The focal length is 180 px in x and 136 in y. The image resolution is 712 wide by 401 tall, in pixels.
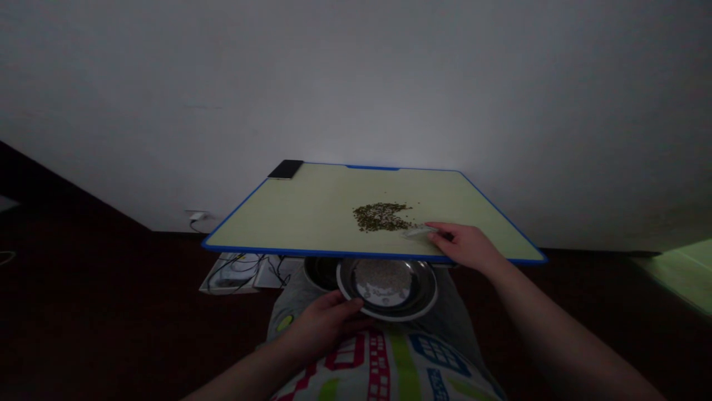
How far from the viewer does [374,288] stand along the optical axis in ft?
1.091

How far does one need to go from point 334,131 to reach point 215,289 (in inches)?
39.14

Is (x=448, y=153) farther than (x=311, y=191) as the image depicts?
Yes

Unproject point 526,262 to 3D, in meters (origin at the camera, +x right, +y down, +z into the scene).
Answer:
(0.321, 0.154, 0.341)

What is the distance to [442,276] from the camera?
0.440 meters

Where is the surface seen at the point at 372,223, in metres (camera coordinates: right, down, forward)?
(0.027, 0.060, 0.382)

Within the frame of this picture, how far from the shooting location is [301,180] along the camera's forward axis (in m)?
0.522

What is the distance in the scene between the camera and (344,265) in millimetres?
334

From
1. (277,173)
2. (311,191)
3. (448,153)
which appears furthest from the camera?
(448,153)

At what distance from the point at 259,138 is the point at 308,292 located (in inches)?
29.25

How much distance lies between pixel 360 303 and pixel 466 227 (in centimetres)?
22.6

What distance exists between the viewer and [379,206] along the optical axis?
1.424ft

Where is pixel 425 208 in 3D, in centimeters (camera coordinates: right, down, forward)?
(16.7, 2.1, 44.6)

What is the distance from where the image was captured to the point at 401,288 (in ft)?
1.103

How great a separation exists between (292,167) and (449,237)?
1.677ft

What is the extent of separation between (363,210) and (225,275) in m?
0.922

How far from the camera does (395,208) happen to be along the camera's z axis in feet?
1.431

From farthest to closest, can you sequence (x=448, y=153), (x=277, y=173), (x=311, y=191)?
(x=448, y=153) > (x=277, y=173) > (x=311, y=191)

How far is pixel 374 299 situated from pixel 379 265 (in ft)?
0.266

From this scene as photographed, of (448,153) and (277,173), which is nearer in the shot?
(277,173)

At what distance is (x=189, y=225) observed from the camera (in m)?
0.889

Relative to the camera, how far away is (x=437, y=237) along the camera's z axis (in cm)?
32.5
